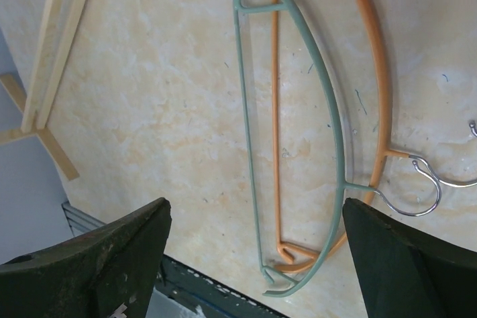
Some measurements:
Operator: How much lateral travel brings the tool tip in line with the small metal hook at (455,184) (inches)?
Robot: right: 6.4
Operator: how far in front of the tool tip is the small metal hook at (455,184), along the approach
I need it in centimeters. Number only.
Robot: 6.1
